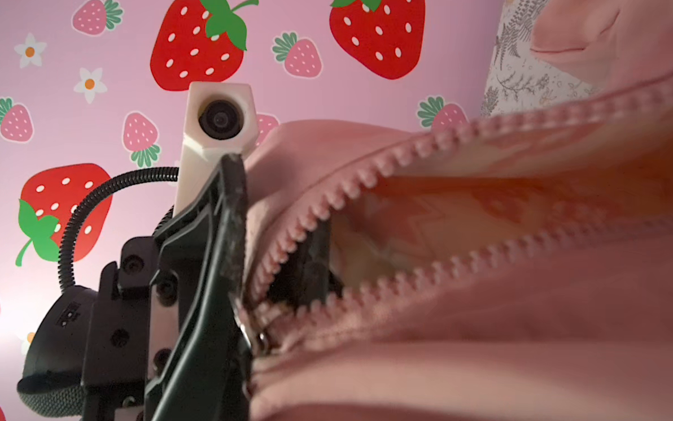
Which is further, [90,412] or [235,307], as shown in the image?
[90,412]

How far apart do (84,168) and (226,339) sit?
677 millimetres

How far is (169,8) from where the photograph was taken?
612mm

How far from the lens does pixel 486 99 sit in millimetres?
611

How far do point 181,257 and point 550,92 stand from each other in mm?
465

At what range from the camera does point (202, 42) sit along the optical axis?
623mm

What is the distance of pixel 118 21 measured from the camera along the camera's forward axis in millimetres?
600

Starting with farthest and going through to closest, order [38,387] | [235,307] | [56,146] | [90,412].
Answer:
[56,146]
[38,387]
[90,412]
[235,307]

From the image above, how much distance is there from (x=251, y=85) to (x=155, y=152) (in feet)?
0.673

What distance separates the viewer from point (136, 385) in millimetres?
121

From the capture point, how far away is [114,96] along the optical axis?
0.605 meters

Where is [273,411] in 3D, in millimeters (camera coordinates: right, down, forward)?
(-13, 36, 78)

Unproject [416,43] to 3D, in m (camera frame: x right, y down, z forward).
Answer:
(0.133, -0.272, 0.673)

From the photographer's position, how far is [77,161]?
0.601 m

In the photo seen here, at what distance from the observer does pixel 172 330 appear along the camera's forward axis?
0.117m

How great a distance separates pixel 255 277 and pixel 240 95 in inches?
4.43

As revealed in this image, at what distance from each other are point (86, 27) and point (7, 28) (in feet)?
0.514

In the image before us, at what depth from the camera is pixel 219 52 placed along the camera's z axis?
2.063 ft

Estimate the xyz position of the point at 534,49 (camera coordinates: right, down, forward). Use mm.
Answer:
(172, -137, 371)

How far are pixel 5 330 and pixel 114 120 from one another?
0.404 metres

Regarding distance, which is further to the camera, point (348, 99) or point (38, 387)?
point (348, 99)

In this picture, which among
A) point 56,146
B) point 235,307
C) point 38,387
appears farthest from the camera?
point 56,146

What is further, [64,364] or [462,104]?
[462,104]
